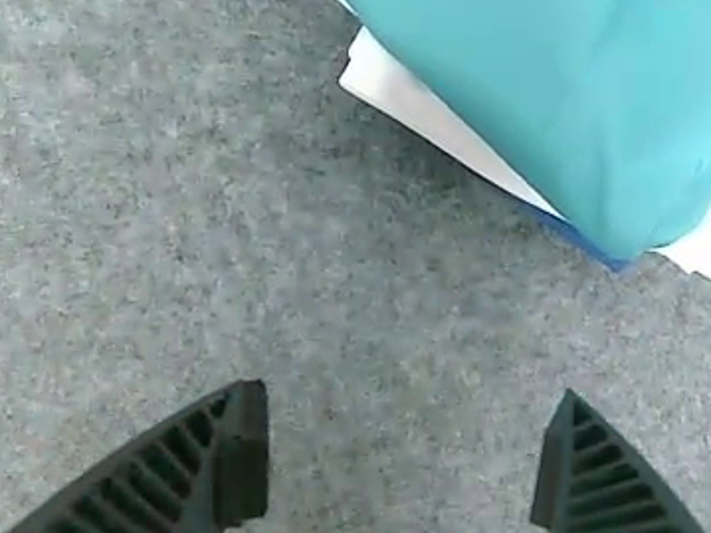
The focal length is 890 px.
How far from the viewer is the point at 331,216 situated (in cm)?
26.8

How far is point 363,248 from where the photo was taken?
269mm

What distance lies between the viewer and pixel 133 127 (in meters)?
0.263

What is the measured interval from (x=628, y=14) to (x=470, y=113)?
0.142 feet

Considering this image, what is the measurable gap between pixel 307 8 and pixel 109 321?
0.366ft

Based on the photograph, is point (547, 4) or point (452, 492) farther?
point (452, 492)

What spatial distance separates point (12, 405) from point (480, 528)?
0.458 ft

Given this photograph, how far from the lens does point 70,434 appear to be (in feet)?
0.831

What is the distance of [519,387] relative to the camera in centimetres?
27.1

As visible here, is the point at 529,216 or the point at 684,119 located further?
the point at 529,216

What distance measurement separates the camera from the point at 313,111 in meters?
0.270

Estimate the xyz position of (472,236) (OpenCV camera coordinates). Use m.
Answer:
(0.036, -0.009, 0.274)

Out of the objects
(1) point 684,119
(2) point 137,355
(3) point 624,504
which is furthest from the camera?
(2) point 137,355

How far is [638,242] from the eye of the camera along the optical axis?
0.214 meters

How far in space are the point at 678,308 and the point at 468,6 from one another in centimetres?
12.3

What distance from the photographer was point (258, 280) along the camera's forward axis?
0.264 meters

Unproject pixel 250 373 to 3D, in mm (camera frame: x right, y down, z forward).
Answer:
(-31, 32, 262)

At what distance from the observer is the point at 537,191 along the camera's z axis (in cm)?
22.8

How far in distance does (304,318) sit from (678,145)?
114 millimetres

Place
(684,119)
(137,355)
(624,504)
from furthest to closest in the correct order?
(137,355) > (684,119) > (624,504)

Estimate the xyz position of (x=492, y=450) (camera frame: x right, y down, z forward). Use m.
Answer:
(0.041, 0.055, 0.267)

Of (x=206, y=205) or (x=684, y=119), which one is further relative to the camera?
(x=206, y=205)

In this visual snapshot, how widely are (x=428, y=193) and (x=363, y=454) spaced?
0.266ft
